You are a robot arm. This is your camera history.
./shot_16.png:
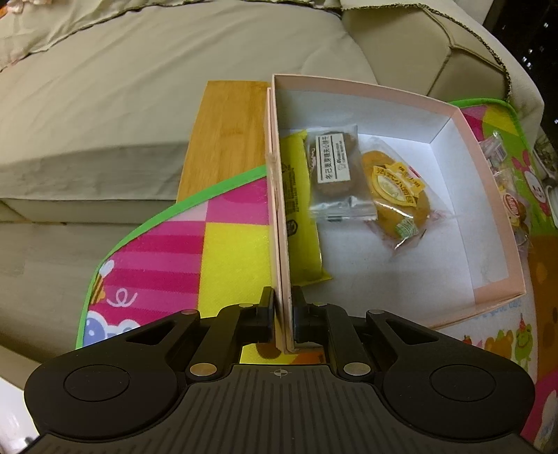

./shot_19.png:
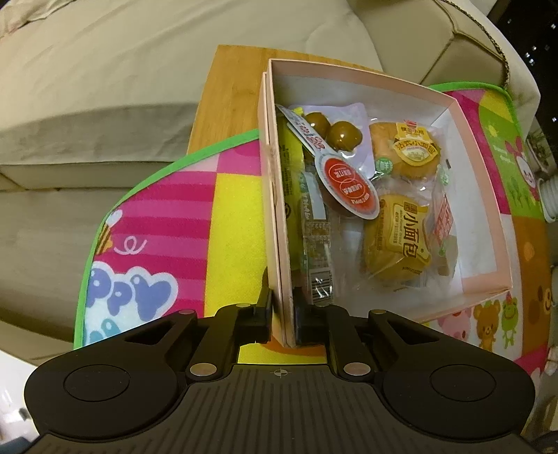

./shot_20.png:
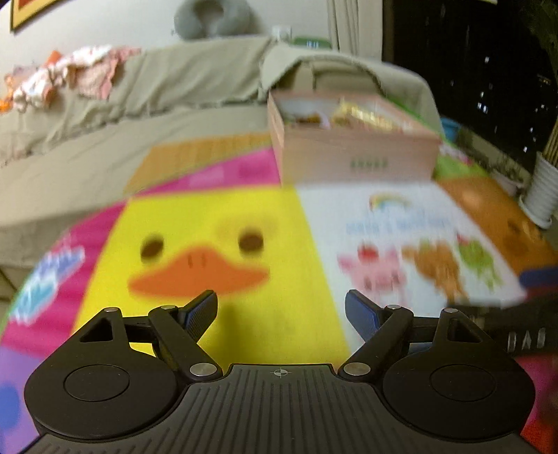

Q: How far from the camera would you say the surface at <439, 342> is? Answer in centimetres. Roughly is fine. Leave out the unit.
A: 7
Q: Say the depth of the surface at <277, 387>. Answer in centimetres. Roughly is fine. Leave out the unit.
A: 6
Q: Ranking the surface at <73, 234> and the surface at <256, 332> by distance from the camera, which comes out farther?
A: surface at <73, 234>
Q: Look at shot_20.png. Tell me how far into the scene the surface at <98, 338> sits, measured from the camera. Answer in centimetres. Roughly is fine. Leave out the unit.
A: 7
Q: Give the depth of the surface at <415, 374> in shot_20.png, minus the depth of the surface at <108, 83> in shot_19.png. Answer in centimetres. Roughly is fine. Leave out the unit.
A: -27
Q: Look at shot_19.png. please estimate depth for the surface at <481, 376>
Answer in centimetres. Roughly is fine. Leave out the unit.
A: 5
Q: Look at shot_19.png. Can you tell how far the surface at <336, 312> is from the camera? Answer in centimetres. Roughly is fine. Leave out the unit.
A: 10
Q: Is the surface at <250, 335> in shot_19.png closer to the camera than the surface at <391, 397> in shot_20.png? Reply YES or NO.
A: NO
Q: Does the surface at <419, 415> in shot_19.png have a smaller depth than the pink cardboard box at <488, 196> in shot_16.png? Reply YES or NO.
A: YES
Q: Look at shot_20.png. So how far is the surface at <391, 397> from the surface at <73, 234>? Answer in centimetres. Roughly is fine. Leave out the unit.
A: 33
